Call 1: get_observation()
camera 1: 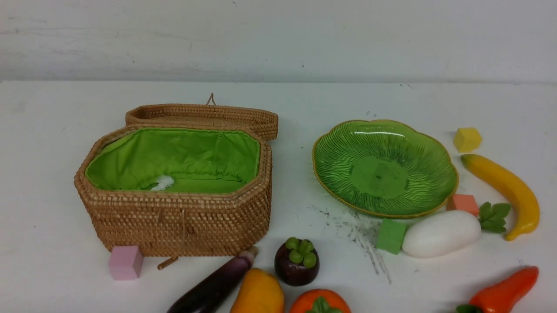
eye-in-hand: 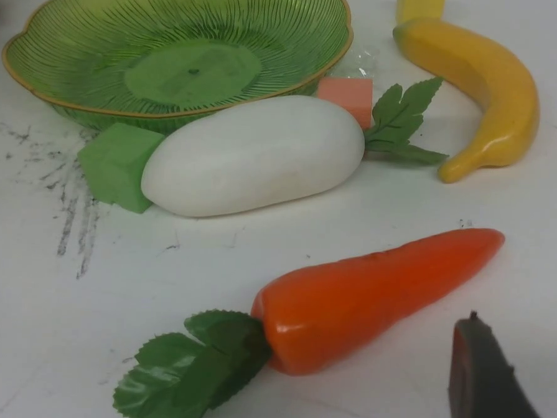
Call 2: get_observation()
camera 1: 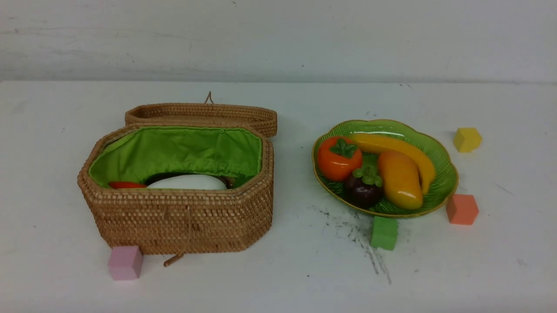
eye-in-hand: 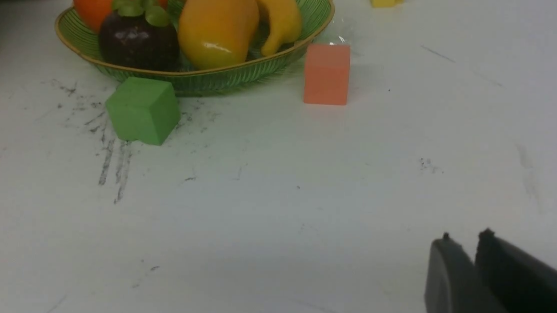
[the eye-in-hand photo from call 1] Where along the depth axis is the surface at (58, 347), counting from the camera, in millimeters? 264
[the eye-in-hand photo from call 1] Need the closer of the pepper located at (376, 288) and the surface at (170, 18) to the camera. pepper located at (376, 288)
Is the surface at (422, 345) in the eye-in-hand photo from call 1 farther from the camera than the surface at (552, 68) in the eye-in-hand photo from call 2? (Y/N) N
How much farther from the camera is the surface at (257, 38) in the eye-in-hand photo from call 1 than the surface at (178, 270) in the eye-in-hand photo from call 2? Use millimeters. 230
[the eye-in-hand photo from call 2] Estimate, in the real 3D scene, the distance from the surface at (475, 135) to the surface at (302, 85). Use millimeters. 142
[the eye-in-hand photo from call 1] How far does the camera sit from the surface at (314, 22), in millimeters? 458
